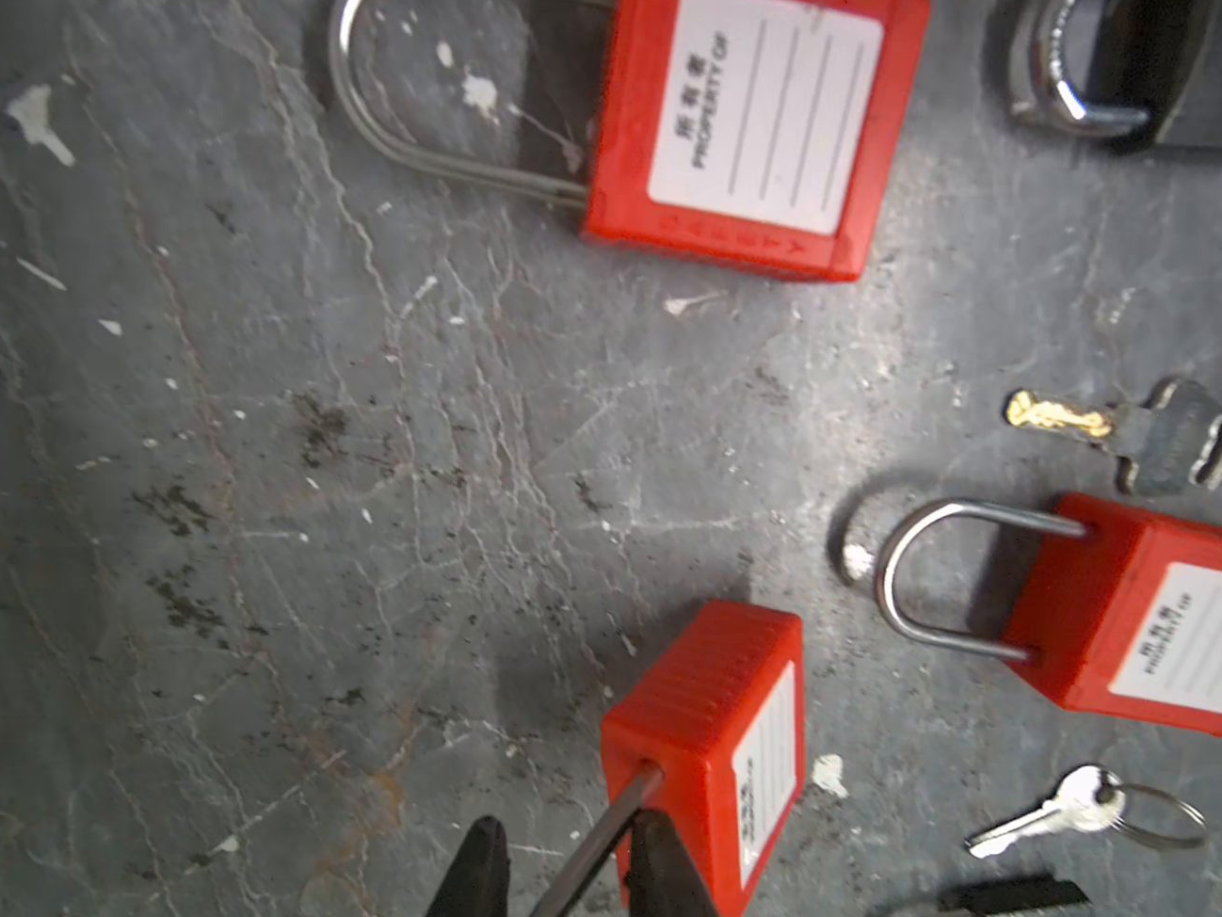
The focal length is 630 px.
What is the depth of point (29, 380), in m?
0.115
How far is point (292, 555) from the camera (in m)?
0.128
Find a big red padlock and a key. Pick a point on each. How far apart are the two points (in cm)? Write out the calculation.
Big red padlock: at (761, 57), depth ≈ 9.3 cm
Key: at (1175, 438), depth ≈ 13.3 cm
Gap across the image ≈ 11.1 cm
Depth gap = 13.3 - 9.3 = 4.0 cm
Straight-line distance = sqrt(gap across the image^2 + depth gap^2) = sqrt(11.1^2 + 4.0^2) = 11.8 cm
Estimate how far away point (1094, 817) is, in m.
0.159
